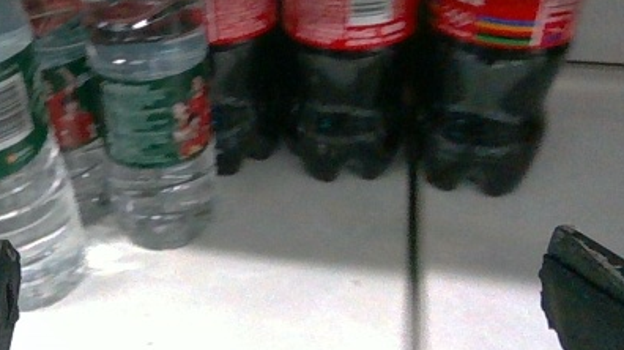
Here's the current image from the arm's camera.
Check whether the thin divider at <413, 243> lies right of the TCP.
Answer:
Yep
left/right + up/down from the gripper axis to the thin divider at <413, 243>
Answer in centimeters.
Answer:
10.2 to the right and 18.0 down
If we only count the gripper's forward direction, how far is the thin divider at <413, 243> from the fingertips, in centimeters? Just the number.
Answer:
20.6
